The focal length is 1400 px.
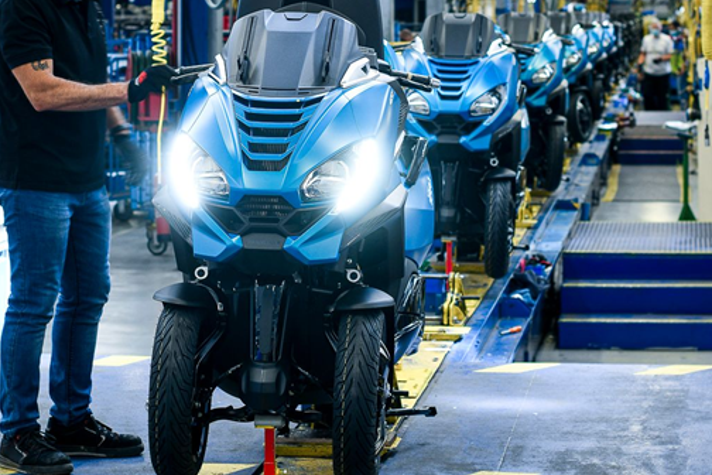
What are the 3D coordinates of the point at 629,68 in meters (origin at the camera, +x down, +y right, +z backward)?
(-3.74, 6.06, -30.86)

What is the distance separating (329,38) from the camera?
3990mm

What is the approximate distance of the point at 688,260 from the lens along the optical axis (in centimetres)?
856

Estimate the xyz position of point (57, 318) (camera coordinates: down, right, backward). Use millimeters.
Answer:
(247, -912, -4311)

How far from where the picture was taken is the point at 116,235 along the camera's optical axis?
469 inches

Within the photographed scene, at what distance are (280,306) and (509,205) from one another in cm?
405

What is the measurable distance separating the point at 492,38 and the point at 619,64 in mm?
19391

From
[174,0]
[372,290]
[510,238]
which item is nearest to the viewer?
[372,290]

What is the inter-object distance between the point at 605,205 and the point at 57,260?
1082 cm

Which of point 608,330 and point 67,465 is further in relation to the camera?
point 608,330

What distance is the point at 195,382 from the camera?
371 cm

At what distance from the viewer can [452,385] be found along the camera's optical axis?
518 cm

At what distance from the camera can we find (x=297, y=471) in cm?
419

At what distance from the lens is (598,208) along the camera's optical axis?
1408 cm

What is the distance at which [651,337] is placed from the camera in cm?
833

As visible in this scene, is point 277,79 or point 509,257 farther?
point 509,257

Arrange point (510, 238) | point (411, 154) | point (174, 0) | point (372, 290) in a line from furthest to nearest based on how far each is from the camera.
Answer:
point (174, 0), point (510, 238), point (411, 154), point (372, 290)

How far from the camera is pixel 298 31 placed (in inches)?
155

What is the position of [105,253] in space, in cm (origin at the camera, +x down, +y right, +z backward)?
(5, -76, -430)

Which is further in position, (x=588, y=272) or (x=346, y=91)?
(x=588, y=272)

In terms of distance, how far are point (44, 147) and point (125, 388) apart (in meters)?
1.32

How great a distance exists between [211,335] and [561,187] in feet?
27.8

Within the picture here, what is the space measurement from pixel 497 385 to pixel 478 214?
283 centimetres
